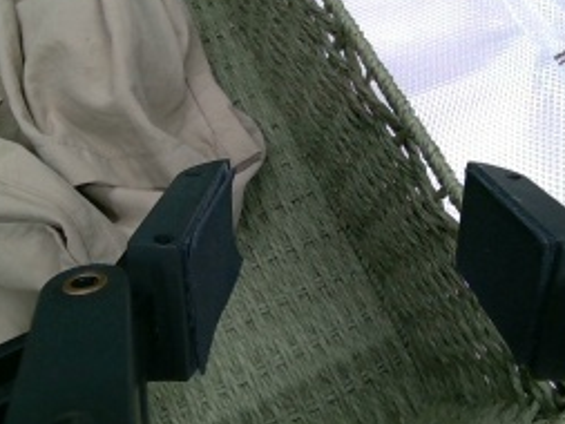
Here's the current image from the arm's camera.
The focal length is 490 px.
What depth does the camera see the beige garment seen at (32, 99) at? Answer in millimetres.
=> 219 millimetres.
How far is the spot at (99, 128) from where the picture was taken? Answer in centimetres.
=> 22.0 centimetres.
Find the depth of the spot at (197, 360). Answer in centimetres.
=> 8.5 centimetres.
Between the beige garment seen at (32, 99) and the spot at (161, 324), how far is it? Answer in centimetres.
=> 17.8 centimetres.
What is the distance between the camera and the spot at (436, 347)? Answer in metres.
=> 0.223 metres.
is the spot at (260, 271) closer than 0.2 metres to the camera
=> Nope.
